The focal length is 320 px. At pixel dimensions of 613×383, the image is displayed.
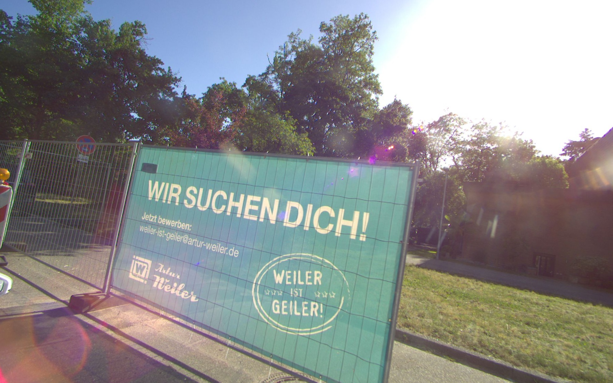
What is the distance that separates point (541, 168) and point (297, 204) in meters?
40.0

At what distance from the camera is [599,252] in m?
17.2

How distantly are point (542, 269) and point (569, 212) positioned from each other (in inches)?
137

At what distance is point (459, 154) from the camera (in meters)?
44.7

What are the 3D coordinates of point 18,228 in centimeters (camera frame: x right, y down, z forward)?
(-762, 72, 828)

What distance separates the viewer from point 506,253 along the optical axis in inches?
758

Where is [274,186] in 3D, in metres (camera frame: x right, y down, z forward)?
(-0.32, -0.12, 3.06)

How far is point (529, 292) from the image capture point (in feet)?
33.8

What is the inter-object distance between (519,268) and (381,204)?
2018 cm

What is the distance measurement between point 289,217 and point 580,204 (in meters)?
21.5

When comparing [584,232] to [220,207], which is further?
[584,232]

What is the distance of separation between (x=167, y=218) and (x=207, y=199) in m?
0.61

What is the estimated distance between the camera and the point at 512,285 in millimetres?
11275

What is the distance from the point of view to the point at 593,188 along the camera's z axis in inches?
827

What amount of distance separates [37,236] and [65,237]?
581 mm

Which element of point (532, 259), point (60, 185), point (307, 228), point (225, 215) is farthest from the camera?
point (60, 185)

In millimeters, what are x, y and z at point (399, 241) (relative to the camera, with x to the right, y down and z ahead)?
(712, 309, 2455)

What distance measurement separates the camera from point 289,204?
295 centimetres

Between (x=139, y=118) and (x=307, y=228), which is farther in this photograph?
(x=139, y=118)

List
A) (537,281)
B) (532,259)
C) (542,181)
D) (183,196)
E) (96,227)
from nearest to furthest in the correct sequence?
(183,196)
(96,227)
(537,281)
(532,259)
(542,181)

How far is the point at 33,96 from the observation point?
686 inches

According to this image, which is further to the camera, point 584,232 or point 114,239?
point 584,232

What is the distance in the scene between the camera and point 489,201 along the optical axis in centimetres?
2000
